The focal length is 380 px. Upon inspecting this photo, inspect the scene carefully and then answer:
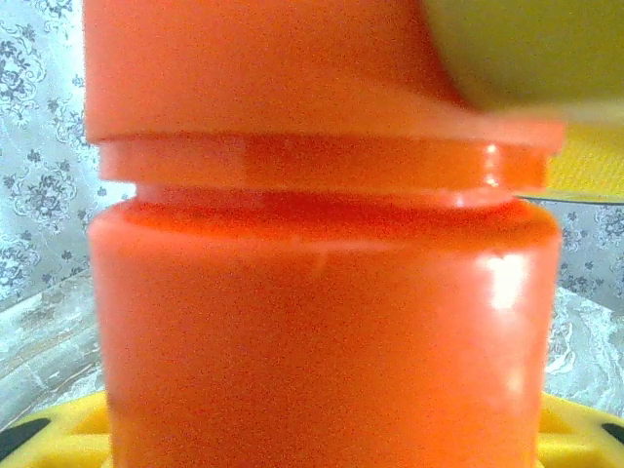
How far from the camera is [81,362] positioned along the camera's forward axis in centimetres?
36.9

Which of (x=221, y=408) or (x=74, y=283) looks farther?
(x=74, y=283)

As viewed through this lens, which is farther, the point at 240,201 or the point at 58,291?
the point at 58,291

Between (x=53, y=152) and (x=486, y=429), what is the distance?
0.468m

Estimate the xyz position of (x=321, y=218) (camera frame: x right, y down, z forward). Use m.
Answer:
(0.001, -0.002, 0.047)

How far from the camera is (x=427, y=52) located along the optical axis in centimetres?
4.3

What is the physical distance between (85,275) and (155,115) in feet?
1.605

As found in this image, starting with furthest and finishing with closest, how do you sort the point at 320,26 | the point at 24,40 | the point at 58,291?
the point at 58,291 → the point at 24,40 → the point at 320,26

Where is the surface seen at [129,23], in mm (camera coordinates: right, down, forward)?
(-22, -25, 44)

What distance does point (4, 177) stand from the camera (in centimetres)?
36.7

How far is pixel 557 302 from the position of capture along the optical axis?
1.769ft

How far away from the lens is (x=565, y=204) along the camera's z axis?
58.2 centimetres

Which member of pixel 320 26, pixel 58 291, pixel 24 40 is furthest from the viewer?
pixel 58 291

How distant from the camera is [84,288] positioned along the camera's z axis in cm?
44.1

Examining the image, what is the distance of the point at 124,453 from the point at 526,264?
0.207 ft

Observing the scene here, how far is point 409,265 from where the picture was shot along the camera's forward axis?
44 millimetres

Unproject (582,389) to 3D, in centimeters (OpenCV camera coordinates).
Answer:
(30.0, 17.5, 42.6)

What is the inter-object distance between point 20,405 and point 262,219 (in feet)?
1.334

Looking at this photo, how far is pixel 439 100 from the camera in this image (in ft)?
0.144

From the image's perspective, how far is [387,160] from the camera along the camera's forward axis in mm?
46

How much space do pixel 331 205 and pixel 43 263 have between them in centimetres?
50.4

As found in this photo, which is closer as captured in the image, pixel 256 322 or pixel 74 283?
pixel 256 322
